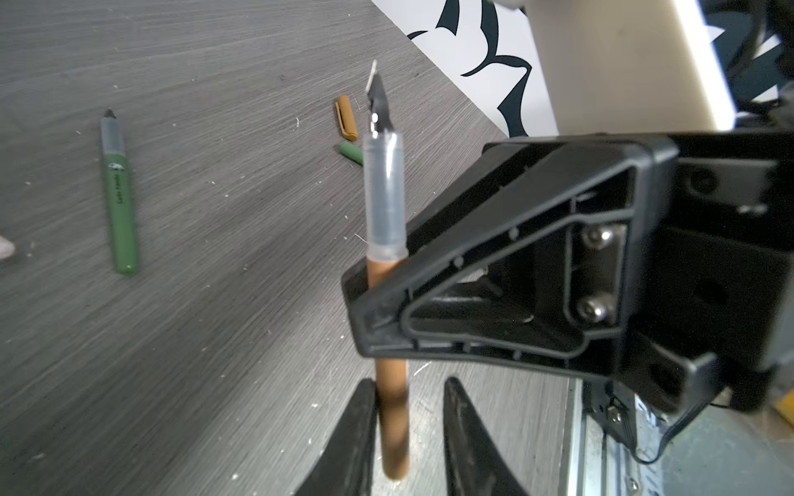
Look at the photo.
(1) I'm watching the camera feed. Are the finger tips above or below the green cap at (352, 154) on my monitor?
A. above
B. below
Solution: B
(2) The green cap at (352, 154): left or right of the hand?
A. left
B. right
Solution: A
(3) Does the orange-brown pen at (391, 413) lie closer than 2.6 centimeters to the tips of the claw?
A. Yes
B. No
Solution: A
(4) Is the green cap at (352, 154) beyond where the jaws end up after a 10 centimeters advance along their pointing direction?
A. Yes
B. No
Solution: A
